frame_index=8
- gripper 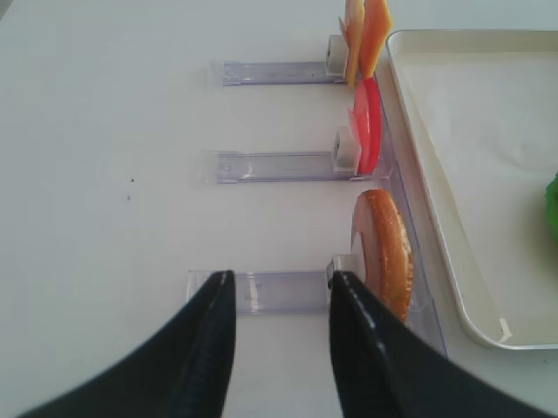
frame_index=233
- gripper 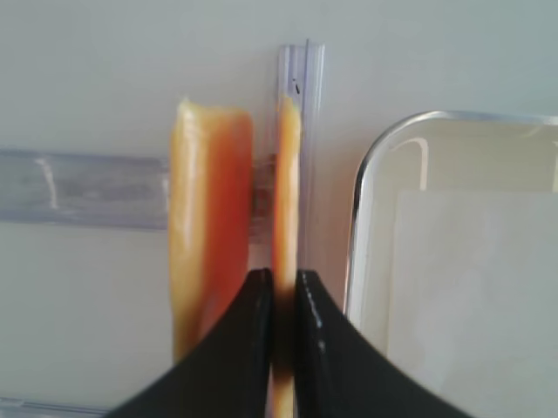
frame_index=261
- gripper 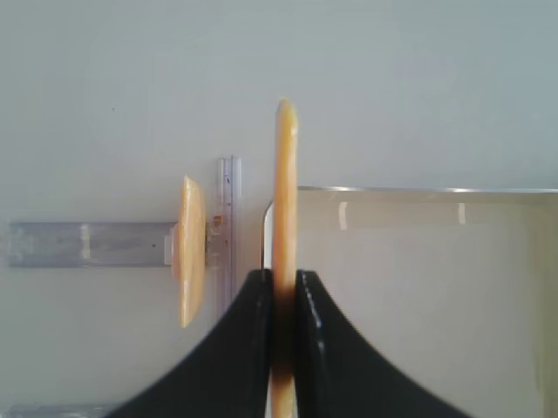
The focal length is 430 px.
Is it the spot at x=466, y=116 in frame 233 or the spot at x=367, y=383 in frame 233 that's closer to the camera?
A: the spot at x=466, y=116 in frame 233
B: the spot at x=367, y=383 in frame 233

B

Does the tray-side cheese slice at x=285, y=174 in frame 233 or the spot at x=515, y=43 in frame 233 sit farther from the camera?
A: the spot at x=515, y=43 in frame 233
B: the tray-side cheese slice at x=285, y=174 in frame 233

A

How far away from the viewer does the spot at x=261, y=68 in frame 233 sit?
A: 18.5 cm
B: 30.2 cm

A

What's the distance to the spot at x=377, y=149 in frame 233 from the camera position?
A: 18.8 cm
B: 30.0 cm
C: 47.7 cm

A

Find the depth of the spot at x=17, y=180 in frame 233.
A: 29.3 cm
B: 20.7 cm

B

